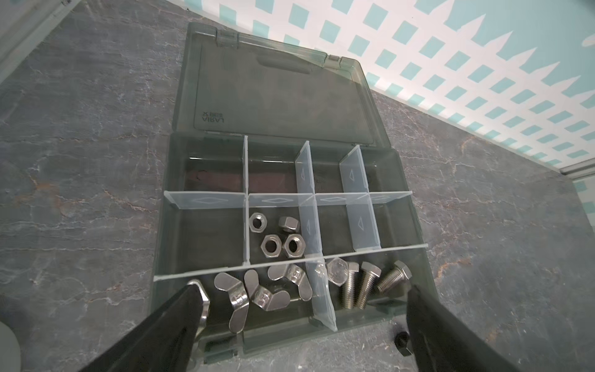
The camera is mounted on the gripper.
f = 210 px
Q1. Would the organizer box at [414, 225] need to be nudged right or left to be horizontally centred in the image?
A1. left

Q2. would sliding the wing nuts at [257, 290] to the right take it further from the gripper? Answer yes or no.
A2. No

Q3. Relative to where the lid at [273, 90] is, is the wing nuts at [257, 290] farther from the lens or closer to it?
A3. closer

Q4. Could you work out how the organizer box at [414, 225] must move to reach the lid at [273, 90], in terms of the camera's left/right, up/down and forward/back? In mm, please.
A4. 195 left, 190 up and 55 forward

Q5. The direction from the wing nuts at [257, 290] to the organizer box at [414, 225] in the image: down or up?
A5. up

